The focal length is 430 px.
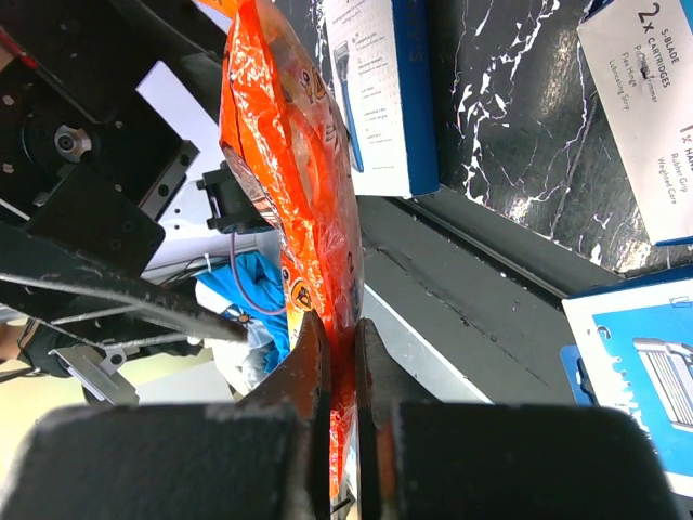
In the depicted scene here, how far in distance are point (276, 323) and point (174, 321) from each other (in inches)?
25.48

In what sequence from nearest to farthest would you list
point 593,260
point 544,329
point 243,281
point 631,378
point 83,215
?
point 83,215, point 631,378, point 593,260, point 544,329, point 243,281

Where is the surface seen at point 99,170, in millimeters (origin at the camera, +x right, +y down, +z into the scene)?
(-113, -42, 188)

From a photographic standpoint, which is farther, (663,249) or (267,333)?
(267,333)

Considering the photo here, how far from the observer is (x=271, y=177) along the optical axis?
0.324 ft

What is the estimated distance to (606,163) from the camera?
24.4cm

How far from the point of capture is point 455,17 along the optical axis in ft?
1.03

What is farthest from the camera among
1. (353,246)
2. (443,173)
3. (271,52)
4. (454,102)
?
(443,173)

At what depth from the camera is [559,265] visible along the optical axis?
291mm

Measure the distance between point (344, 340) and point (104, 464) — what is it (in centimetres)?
8.8

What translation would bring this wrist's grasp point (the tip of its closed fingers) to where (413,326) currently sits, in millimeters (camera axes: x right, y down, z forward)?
(68, 47, 303)

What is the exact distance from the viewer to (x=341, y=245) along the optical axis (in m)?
0.11

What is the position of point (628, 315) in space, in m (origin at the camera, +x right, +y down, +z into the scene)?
(0.146, 0.027, 0.220)

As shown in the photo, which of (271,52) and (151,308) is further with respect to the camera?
(151,308)

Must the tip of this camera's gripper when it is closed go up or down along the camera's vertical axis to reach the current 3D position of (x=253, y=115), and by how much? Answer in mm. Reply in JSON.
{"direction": "up", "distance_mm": 52}

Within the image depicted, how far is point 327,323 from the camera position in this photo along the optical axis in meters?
0.12

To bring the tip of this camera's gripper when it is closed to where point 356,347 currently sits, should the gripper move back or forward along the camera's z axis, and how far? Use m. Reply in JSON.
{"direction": "back", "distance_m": 0.038}

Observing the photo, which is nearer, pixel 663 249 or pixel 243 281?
pixel 663 249

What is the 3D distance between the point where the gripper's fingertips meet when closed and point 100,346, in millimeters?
112

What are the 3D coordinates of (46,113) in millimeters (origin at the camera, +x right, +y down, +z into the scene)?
(-122, -60, 167)

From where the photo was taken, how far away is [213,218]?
48.5 cm

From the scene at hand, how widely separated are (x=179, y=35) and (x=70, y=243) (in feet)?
0.31

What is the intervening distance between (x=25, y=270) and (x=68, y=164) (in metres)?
0.06

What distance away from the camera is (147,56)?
0.18 m

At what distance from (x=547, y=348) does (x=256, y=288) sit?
59.0 centimetres

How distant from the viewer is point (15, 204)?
0.16 metres

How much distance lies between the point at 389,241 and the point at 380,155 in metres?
0.11
